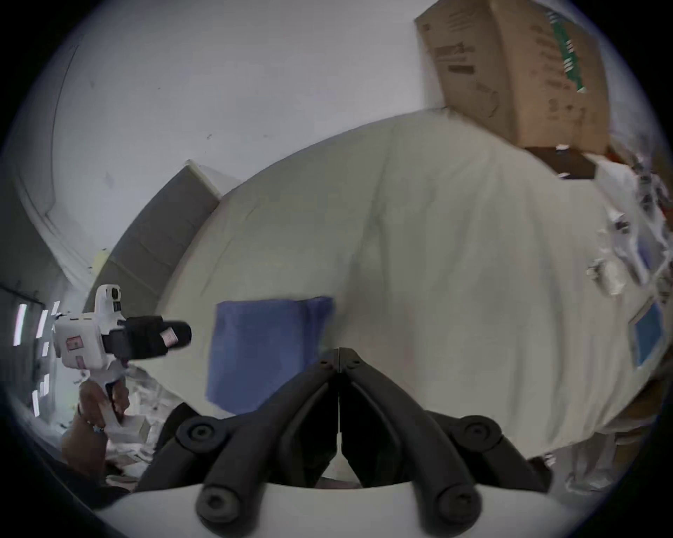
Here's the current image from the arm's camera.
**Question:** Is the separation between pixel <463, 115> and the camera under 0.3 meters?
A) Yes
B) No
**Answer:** B

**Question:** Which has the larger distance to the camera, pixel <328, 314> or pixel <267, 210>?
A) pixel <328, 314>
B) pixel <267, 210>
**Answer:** B

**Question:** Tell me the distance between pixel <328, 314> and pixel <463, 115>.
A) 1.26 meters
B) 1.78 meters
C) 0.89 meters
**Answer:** C

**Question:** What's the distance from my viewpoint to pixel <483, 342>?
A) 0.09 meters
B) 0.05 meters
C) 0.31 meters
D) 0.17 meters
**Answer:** D

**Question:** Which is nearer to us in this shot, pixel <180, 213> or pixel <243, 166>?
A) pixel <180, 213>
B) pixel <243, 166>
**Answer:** A

